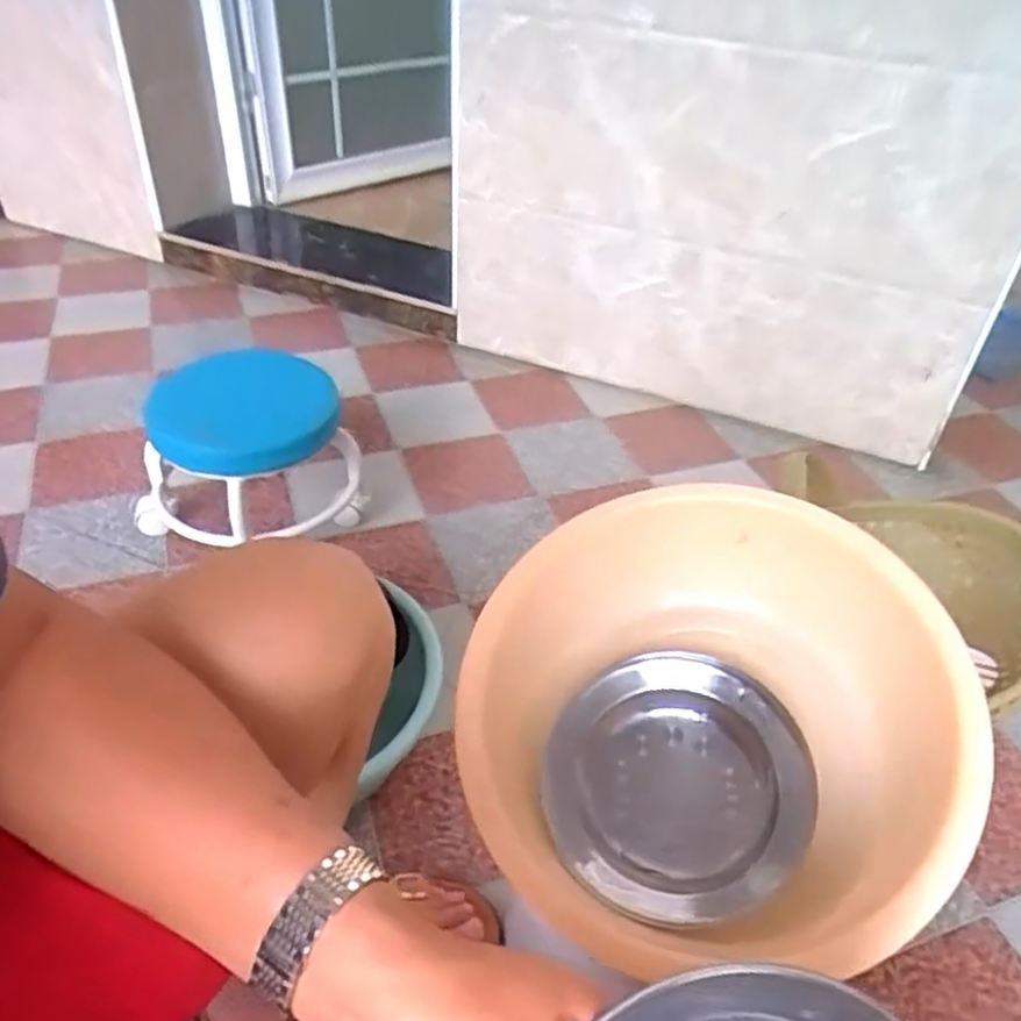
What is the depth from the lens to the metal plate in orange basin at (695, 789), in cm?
59.1
